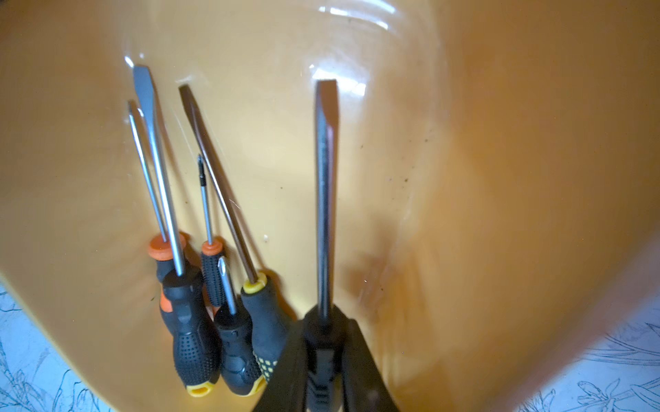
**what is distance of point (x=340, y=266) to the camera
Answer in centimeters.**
12.5 centimeters.

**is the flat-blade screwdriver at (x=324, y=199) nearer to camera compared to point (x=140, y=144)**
Yes.

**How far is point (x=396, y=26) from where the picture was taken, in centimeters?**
7.2 centimeters.

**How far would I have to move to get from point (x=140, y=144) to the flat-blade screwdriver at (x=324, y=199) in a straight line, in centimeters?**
10.3 centimeters.

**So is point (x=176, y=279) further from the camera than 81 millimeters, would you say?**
Yes.

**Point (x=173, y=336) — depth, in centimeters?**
15.1 centimeters.

